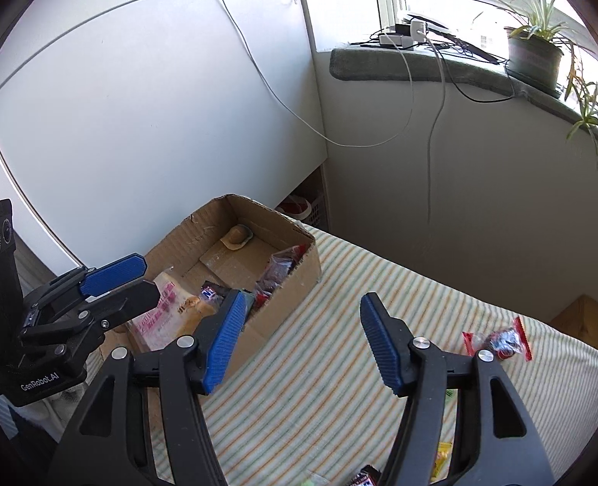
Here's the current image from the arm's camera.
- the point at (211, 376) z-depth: 2.6 inches
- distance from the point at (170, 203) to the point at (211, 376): 13.5 inches
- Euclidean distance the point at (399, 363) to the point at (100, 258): 15.0 inches
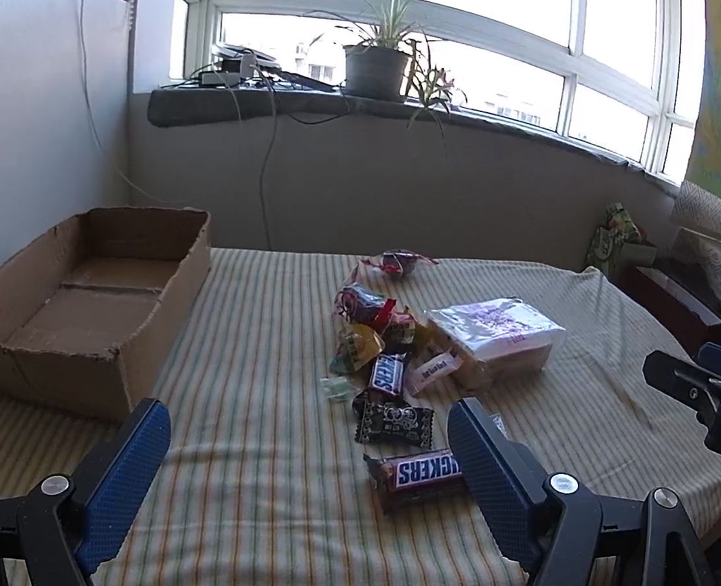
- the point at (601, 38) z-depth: 55.7 inches
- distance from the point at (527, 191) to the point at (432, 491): 33.9 inches
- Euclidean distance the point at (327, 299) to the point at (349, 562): 10.6 inches
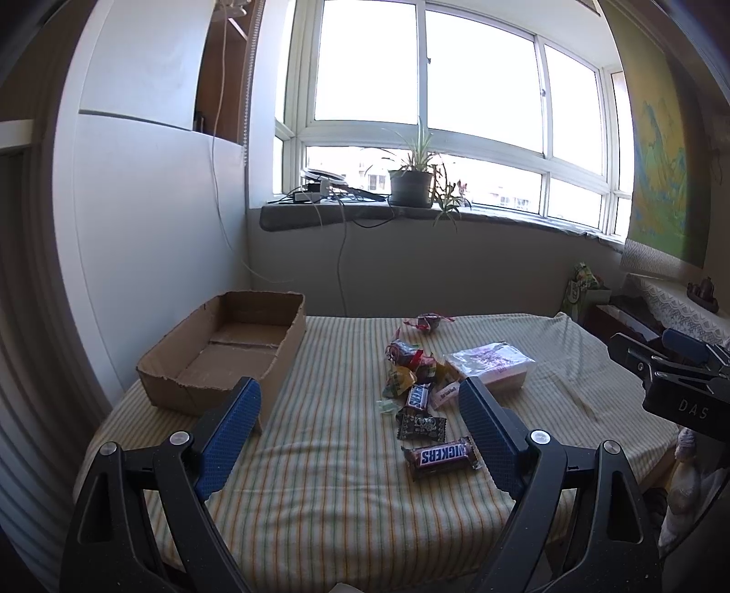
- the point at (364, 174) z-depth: 57.5 inches
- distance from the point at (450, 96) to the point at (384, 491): 72.5 inches
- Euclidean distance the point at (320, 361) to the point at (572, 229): 42.4 inches
